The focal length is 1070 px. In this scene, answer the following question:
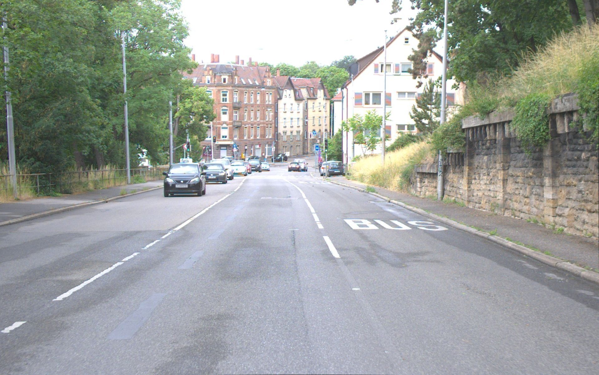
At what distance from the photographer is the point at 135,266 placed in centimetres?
1504

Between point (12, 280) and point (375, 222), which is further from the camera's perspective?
point (375, 222)

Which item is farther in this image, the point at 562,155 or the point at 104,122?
the point at 104,122

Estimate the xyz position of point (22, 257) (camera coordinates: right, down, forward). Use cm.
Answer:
(-426, 113, 1652)

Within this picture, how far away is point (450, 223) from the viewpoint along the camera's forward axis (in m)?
26.0

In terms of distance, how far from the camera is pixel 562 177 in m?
22.1

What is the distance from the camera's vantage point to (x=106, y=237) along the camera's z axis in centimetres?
2067

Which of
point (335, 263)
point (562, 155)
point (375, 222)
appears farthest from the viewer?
point (375, 222)

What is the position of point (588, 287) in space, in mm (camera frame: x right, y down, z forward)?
(3693, 1315, 13586)

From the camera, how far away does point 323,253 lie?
17.3m

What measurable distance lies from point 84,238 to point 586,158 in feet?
32.4

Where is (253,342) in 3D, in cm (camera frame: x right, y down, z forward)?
(-37, 131, 888)

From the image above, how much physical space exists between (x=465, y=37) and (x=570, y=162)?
53.9 ft

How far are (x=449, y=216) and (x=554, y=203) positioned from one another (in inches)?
221

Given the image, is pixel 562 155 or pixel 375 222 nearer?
pixel 562 155

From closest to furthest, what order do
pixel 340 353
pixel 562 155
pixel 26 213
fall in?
pixel 340 353
pixel 562 155
pixel 26 213

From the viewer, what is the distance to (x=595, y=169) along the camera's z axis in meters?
20.1

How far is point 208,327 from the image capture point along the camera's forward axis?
9.65 meters

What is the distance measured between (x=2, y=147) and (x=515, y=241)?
27274 mm

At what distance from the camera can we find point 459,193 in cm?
3631

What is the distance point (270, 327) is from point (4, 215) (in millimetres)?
19108

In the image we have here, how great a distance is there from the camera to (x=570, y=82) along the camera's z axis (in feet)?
71.8

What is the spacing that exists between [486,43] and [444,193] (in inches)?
226
